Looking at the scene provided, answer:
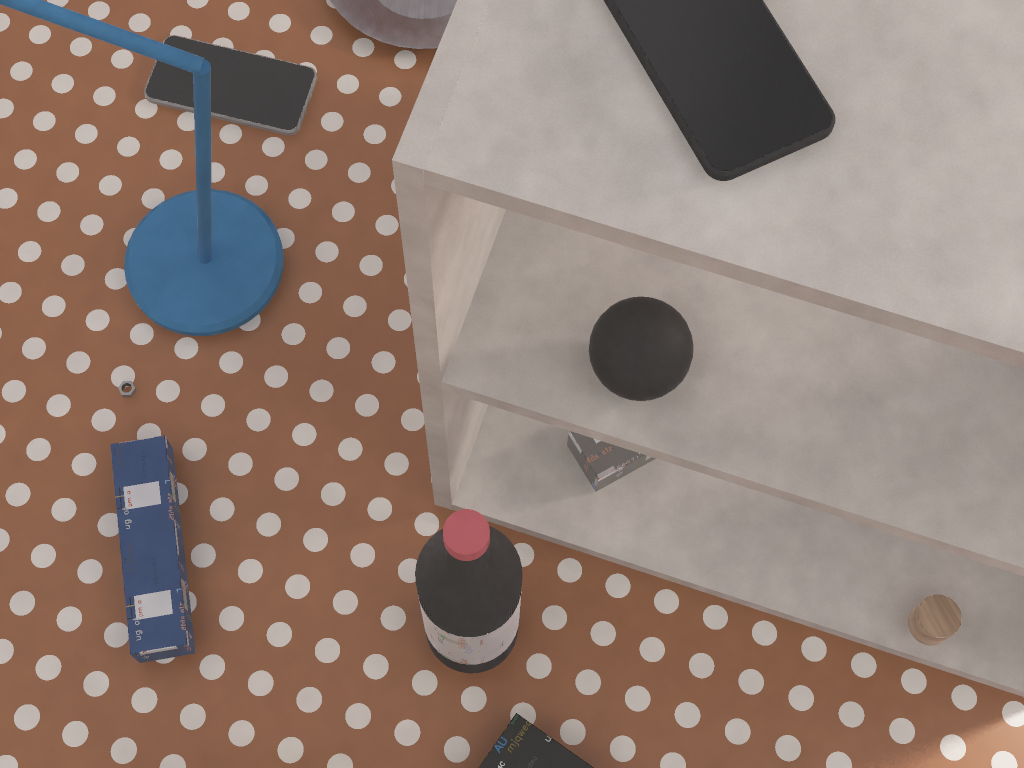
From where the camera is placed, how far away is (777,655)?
1.272m

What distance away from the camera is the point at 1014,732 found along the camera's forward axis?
1253mm

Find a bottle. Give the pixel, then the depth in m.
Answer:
[469, 593], 1.061 m

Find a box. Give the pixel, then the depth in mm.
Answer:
(152, 550), 1258 mm

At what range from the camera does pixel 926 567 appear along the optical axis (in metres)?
1.283

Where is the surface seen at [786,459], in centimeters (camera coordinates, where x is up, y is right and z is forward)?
(-4.9, 17.7, 100.7)

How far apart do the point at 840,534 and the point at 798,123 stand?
611 mm

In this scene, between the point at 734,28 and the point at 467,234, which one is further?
the point at 467,234

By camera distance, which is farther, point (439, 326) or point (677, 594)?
point (677, 594)

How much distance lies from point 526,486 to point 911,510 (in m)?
0.391

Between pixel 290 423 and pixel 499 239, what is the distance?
14.04 inches

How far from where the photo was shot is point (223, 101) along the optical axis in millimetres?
1436

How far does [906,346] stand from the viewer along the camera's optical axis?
1.035 meters

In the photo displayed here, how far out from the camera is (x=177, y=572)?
1.252 metres

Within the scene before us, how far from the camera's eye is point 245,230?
1.379m

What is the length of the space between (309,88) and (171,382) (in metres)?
0.307

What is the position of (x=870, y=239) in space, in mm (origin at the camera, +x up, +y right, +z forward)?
(68, 170, 739)

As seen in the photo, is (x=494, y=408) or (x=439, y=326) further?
(x=494, y=408)

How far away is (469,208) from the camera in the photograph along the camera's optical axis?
917mm
